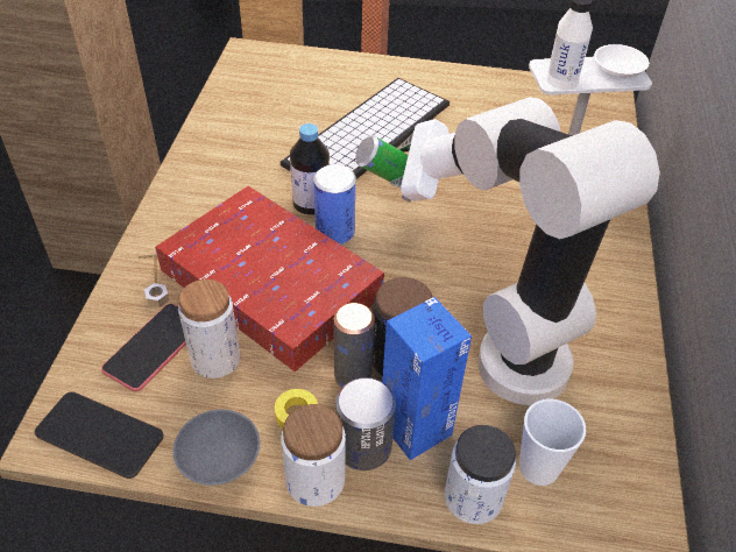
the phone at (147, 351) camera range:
1121 mm
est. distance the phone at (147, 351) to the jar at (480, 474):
520 mm
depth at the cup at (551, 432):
1003 mm
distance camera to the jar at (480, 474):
877 mm
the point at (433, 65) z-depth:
1664 mm
